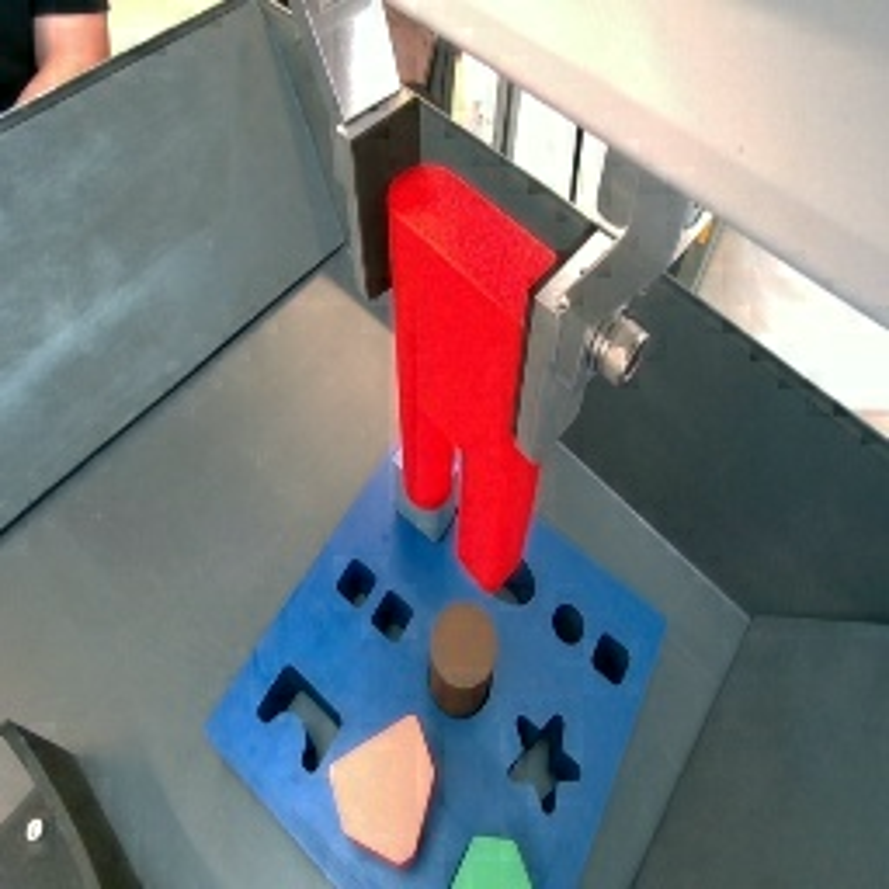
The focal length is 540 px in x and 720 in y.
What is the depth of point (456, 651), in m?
0.321
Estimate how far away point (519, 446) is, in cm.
13.3
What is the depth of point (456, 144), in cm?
48.9
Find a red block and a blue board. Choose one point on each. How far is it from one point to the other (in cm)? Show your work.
Red block: pixel (463, 272), depth ≈ 12.5 cm
Blue board: pixel (352, 637), depth ≈ 37.5 cm
Gap in the image plane ≈ 14.4 cm
Depth gap = 37.5 - 12.5 = 25.0 cm
Total distance = √(gap in the image plane² + depth gap²) = √(14.4² + 25.0²) = 28.9 cm
